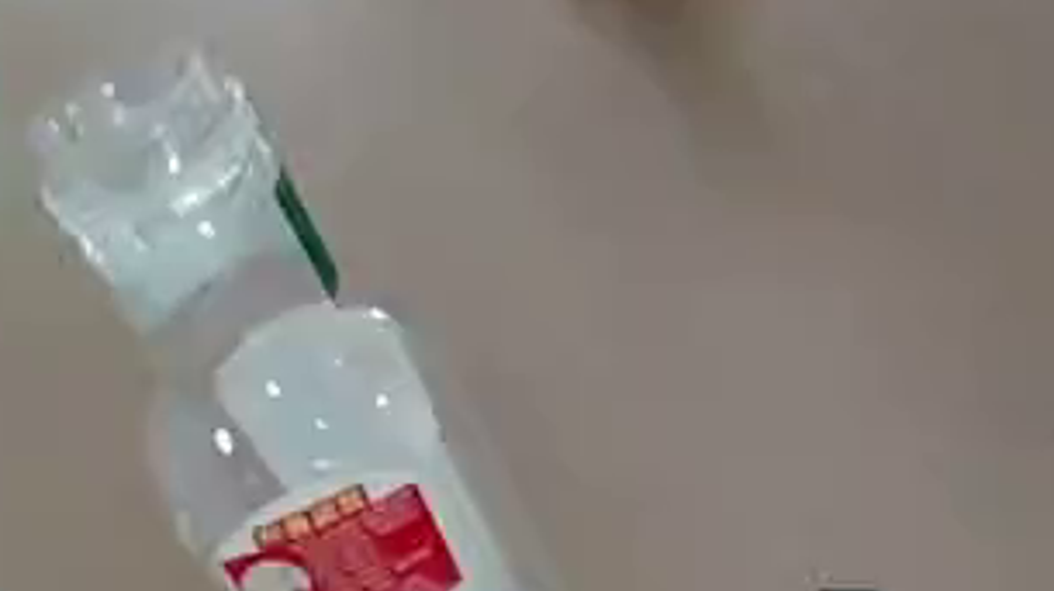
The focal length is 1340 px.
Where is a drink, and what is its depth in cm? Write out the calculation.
Position in the image: (319, 471)
Endpoints: (194, 550), (435, 388)
Apparent span = √((435 - 194)² + (550 - 388)²) = 290 px
Actual span ≈ 5.4 cm
Distance = focal length · actual span / apparent span = 1340 · 5.4 / 290 = 25.0 cm
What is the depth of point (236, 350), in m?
0.234
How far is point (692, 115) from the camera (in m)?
0.569
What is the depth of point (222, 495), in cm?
24.5
